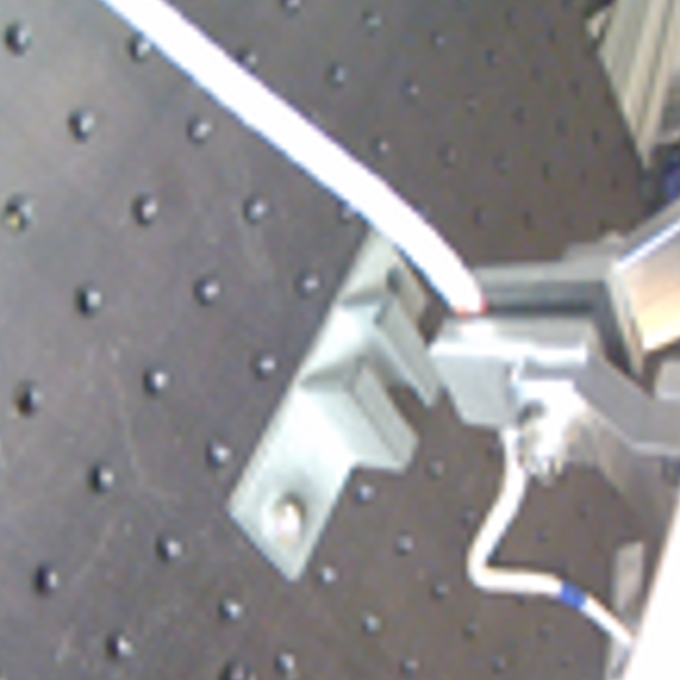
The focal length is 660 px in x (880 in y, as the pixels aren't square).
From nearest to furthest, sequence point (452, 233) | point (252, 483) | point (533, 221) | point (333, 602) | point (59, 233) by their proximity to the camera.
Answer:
1. point (59, 233)
2. point (252, 483)
3. point (333, 602)
4. point (452, 233)
5. point (533, 221)

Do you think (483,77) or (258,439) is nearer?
(258,439)

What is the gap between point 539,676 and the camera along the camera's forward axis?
0.927 ft

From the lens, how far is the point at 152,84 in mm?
175

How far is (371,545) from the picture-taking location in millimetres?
220

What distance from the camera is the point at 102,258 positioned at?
0.543 feet

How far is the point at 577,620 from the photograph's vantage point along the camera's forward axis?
30.3 centimetres

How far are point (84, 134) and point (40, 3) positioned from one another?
1.17 inches

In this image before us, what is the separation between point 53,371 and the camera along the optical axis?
0.513ft

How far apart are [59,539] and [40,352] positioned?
0.120 feet

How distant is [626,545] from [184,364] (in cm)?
26.9

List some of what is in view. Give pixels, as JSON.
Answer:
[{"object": "cable", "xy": [246, 102]}]

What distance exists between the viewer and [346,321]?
0.695ft

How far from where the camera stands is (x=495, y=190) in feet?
0.88

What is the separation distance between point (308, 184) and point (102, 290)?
0.07 m

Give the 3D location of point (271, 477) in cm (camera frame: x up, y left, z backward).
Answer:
(-3.1, 2.0, -19.3)

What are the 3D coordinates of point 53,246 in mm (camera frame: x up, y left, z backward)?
(18, 74, -157)

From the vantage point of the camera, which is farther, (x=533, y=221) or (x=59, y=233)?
(x=533, y=221)
